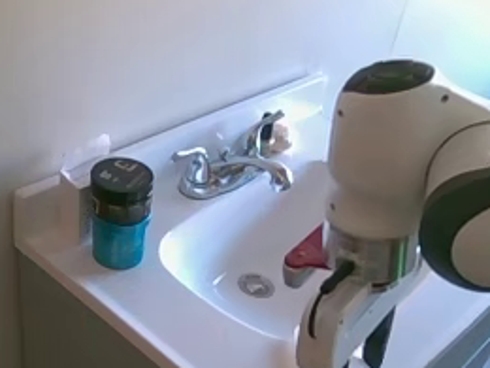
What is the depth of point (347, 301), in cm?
64.4
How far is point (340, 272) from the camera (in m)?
0.647
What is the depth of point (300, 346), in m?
0.664
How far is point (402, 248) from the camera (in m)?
0.639
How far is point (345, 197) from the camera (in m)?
0.624
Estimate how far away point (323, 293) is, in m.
0.629
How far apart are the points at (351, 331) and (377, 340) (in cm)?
13.5
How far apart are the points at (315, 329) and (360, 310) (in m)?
0.064
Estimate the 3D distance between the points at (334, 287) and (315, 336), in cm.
4.6
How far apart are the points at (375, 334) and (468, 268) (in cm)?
26.9
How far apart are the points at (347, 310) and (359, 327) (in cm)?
4.6
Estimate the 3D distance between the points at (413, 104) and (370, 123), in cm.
3.4
